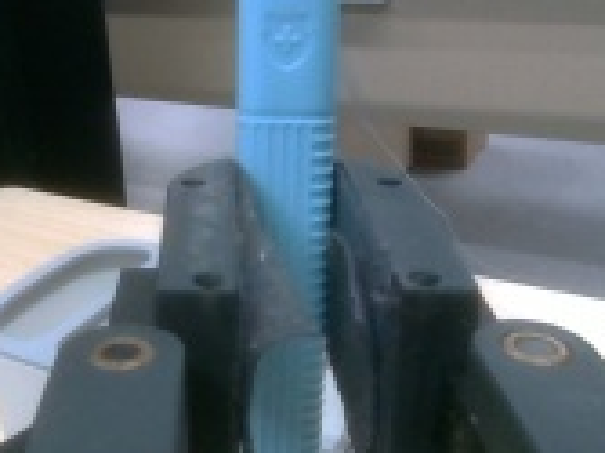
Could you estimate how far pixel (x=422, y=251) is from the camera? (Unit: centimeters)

8.4 centimeters

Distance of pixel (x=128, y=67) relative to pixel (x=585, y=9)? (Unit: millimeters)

999 millimeters

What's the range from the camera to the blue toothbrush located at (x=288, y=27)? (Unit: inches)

3.6 inches

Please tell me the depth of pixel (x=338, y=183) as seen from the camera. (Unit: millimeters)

104 millimeters

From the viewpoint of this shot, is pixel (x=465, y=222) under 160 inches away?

yes

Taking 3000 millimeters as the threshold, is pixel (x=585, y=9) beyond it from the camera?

no

